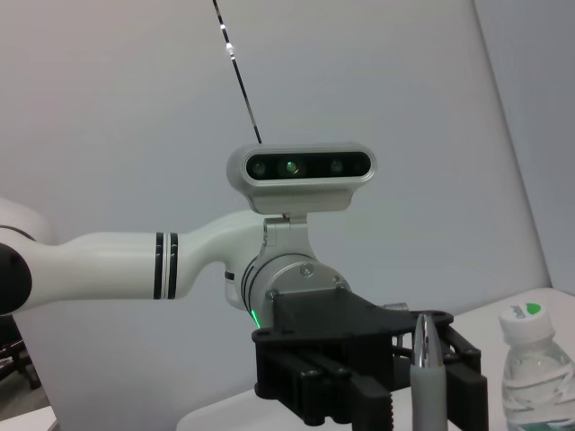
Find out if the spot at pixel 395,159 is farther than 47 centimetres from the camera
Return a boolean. true
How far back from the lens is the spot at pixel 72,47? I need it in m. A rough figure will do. 0.74 metres
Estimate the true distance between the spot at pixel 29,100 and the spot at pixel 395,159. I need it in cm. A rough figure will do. 52 centimetres
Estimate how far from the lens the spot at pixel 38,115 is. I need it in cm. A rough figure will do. 73 centimetres
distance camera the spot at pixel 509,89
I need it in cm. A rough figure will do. 78 centimetres
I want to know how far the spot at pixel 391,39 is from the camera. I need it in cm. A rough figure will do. 80 centimetres
